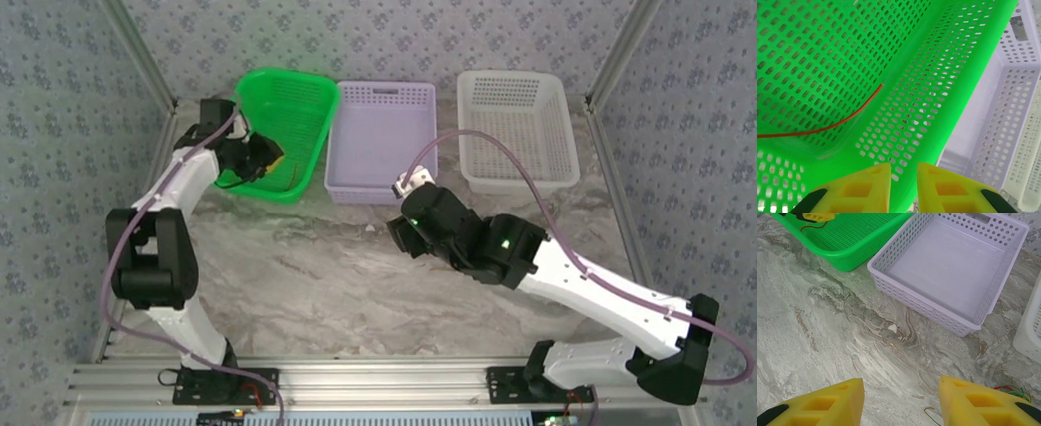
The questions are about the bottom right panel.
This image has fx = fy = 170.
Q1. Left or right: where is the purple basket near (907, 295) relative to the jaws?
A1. right

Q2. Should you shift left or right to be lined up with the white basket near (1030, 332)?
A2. right

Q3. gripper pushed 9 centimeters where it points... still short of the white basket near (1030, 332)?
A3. Yep.

